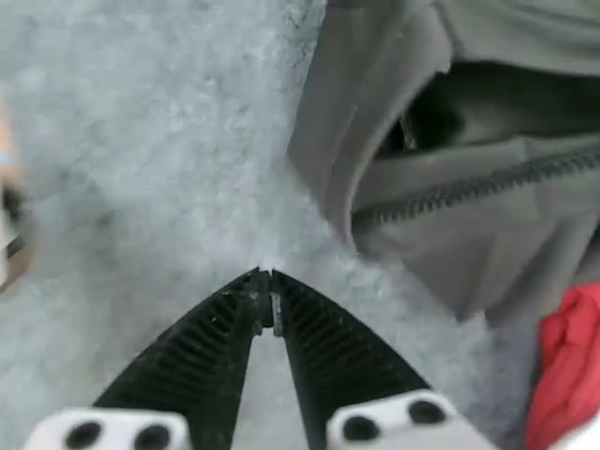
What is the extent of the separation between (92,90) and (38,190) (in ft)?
0.129

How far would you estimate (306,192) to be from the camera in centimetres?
14.5

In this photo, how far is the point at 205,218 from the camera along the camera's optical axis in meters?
0.147

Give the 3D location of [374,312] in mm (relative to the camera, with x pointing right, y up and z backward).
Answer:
(32, -38, -173)

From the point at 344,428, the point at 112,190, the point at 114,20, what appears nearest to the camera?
the point at 344,428

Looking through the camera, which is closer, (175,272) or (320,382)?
(320,382)

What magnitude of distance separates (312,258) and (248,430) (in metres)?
0.103

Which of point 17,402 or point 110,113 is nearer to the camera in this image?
point 110,113

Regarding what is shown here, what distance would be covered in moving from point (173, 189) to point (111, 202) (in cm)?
2.1

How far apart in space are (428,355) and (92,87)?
0.542 feet

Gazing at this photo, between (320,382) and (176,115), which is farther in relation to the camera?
(176,115)

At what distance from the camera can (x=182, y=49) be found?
120mm

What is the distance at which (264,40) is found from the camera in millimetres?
121

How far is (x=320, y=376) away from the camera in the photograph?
0.090 meters

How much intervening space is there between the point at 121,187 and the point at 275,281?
59 millimetres

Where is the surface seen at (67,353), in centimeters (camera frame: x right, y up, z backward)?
(-9.1, -5.4, -17.2)

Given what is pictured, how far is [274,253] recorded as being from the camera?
0.511ft

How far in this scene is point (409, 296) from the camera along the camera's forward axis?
0.558 feet

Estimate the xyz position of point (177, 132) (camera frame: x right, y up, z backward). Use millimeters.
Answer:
(-36, 27, -132)

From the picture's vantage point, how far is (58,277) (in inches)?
6.06

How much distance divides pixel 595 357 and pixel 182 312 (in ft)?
0.479

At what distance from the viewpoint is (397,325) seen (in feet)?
0.581

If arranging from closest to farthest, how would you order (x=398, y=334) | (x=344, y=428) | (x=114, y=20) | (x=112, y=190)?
(x=344, y=428)
(x=114, y=20)
(x=112, y=190)
(x=398, y=334)
